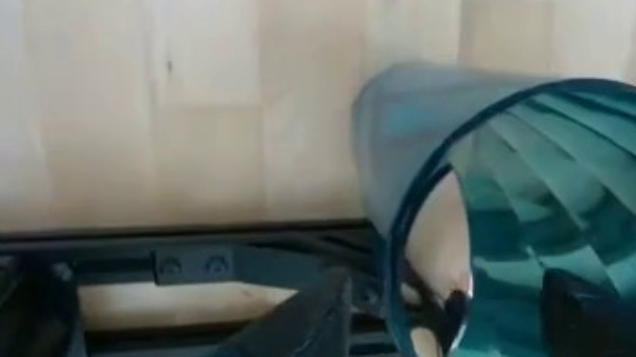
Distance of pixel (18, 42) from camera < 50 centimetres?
yes

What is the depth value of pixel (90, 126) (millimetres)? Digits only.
271

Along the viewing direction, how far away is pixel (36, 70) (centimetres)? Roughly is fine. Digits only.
26

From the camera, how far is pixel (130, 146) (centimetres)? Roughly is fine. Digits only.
28

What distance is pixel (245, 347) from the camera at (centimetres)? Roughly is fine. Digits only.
7

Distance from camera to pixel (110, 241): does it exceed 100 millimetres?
yes

